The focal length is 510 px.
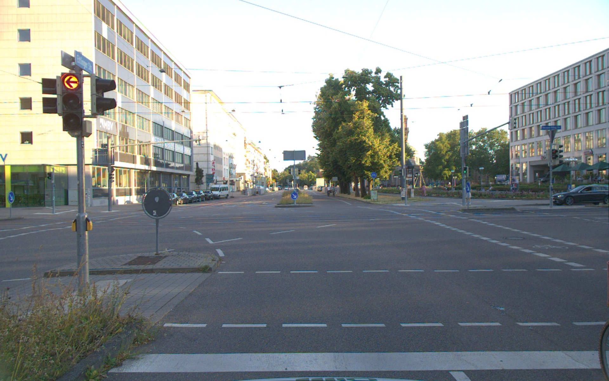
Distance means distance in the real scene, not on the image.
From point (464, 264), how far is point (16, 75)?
54516 mm

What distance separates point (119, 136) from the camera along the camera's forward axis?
60.0 meters

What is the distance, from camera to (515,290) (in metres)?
8.04

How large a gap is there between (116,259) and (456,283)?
23.0ft

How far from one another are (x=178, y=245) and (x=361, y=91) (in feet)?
183

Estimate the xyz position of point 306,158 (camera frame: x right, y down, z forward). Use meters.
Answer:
(-0.25, -2.51, 46.19)

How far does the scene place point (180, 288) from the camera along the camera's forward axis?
26.4ft

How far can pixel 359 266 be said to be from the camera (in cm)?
1036

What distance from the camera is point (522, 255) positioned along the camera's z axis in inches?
471

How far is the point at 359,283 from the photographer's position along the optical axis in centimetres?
870

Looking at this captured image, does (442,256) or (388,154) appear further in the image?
(388,154)

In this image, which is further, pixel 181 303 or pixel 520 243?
pixel 520 243

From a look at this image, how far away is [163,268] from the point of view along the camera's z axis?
9.78 metres

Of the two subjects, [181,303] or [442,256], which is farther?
[442,256]

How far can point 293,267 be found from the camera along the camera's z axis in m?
10.4

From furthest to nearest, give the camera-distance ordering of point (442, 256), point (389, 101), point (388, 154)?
point (389, 101) → point (388, 154) → point (442, 256)

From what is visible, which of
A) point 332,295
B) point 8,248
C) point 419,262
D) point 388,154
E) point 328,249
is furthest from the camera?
point 388,154

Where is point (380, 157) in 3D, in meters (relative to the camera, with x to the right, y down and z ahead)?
(8.15, -3.23, 58.43)

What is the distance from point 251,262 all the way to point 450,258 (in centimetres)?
447

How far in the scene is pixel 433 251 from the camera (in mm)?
12751

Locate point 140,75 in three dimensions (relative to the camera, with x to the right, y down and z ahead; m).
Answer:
(-22.76, -14.35, 69.17)

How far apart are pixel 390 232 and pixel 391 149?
44538mm

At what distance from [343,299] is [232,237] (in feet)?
30.6
